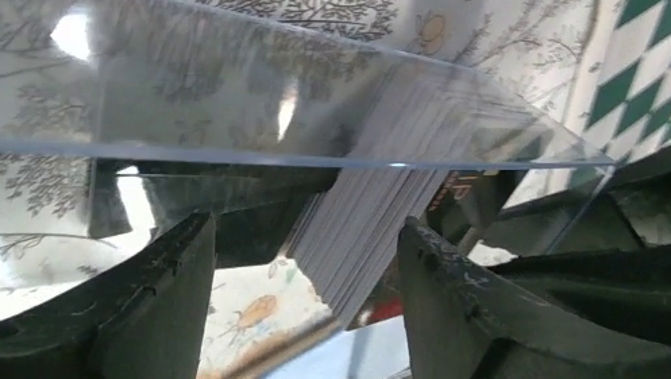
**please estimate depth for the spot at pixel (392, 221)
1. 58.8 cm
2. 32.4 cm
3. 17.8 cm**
3

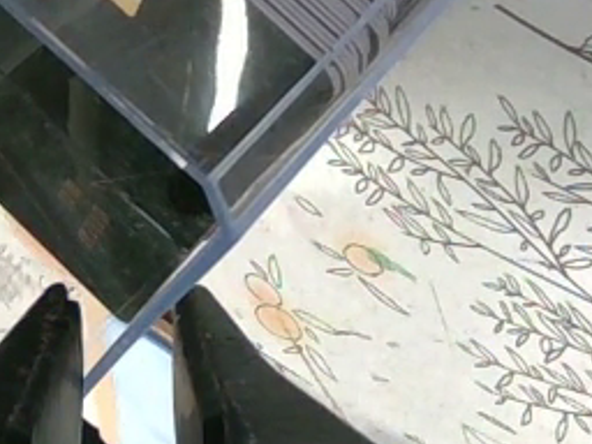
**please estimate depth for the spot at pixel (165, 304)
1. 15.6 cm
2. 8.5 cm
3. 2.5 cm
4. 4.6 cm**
1

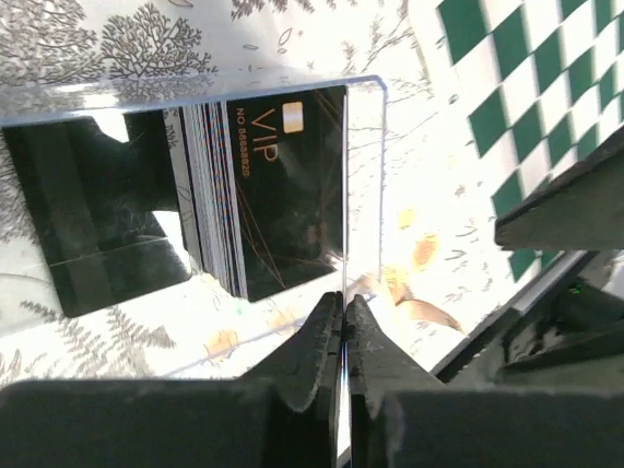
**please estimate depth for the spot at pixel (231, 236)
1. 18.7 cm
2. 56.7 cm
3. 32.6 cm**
1

